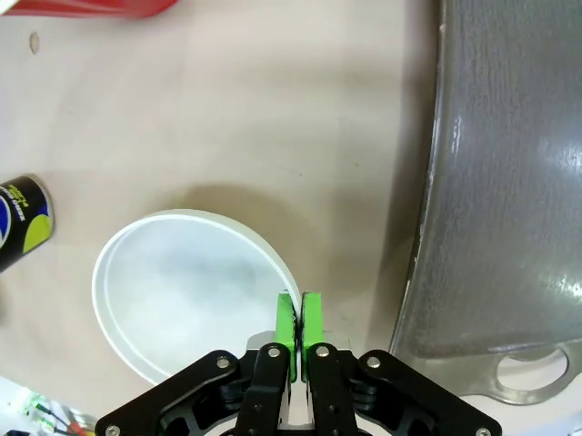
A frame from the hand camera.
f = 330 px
1. What's the range from the camera to the white bowl at (183,291)? Report lengths in mm. Answer in a sentence.
The depth of the white bowl at (183,291) is 180 mm.
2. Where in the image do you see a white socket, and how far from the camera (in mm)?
I don't see any white socket in this image.
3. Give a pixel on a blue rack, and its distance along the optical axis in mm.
I can't spot any blue rack.
4. Next, the distance between the spot at (172,333) and the spot at (567,145). Report lengths in mm. Answer in a sentence.
The vector from the spot at (172,333) to the spot at (567,145) has a length of 271 mm.
